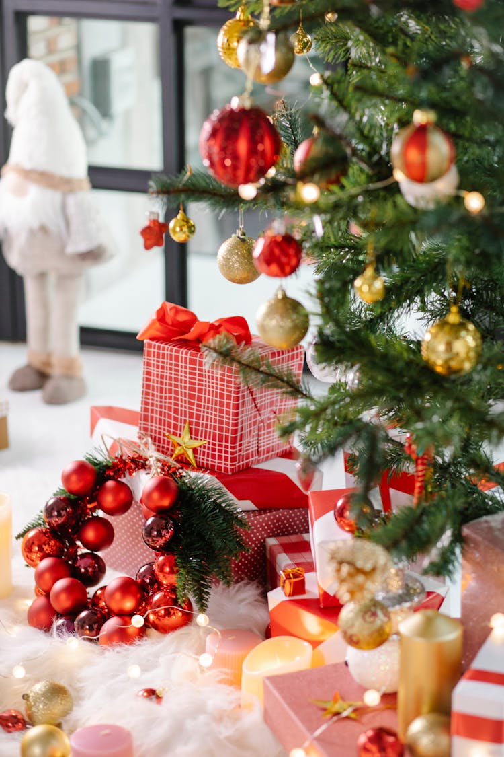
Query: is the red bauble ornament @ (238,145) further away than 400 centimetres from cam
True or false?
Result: False.
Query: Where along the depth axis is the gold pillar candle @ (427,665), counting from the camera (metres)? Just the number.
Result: 1.710
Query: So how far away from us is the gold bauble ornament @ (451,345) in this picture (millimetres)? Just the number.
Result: 1687
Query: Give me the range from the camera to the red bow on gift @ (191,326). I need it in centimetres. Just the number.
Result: 237.6
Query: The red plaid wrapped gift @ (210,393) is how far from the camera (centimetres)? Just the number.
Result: 231.6
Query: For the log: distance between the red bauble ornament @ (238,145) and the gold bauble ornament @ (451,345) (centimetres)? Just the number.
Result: 31.5
